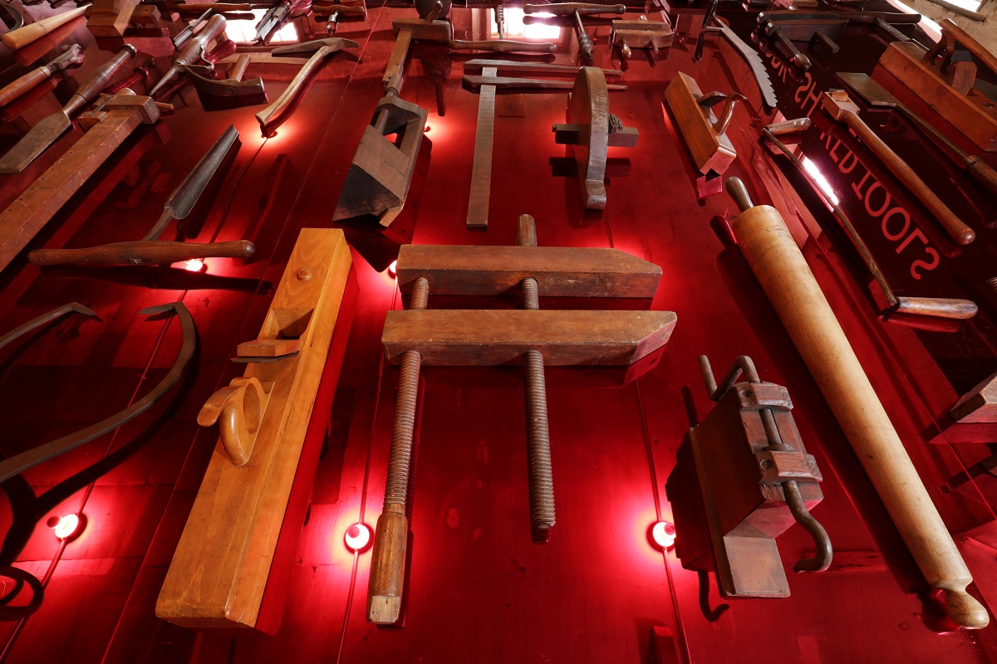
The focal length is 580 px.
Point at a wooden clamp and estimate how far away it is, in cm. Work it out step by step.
Pixel: (498, 349)
Edges: (367, 615), (582, 248)
Apparent span = sqrt((582 - 367)**2 + (615 - 248)**2) = 425 px
Actual span ~ 47.4 cm
Distance = focal length * actual span / apparent span = 580 * 47.4 / 425 = 64.7 cm
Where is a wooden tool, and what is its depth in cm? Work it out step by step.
Pixel: (851, 400)
Edges: (731, 181), (978, 627)
Apparent span = sqrt((978 - 731)**2 + (627 - 181)**2) = 510 px
Actual span ~ 54.4 cm
Distance = focal length * actual span / apparent span = 580 * 54.4 / 510 = 61.9 cm
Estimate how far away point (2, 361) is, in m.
0.697
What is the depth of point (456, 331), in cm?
62.9
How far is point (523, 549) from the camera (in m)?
0.575
